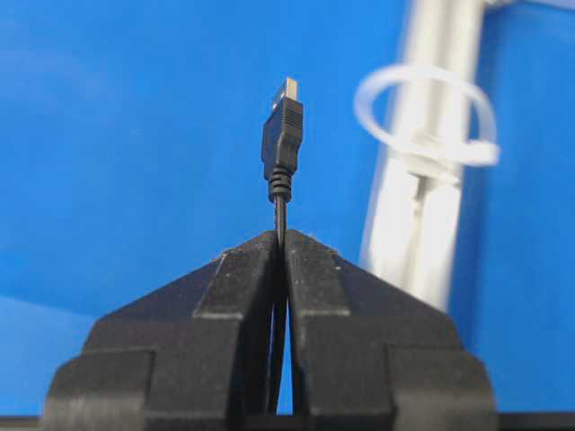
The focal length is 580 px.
Prompt: The surface at [310, 116] or the surface at [291, 139]: which one is nearer the camera? Reply in plain English.
Response: The surface at [291, 139] sits closer.

Prompt: Is the surface at [377, 307] further away from the camera than the surface at [126, 252]?
Response: No.

Prompt: Please compare the surface at [400, 362] and the surface at [75, 241] and say which is nearer to the camera. Reply in plain English.
Response: Going with the surface at [400, 362].

Prompt: Tell me the distance from the camera to the surface at [69, 287]. Reply in plain English.
Response: Its depth is about 24.4 centimeters.

Prompt: In the actual world, the surface at [126, 252] is how far from the surface at [310, 116]? Reply in plain English.
Response: Somewhere around 11.2 centimeters.

Prompt: Please give distance of the surface at [69, 287] from the surface at [377, 307]. Reply in plain English.
Response: My estimate is 18.9 centimeters.

Prompt: Determine the distance from the surface at [291, 139] to the surface at [75, 241]. Reply in plain English.
Response: That's roughly 13.1 centimeters.

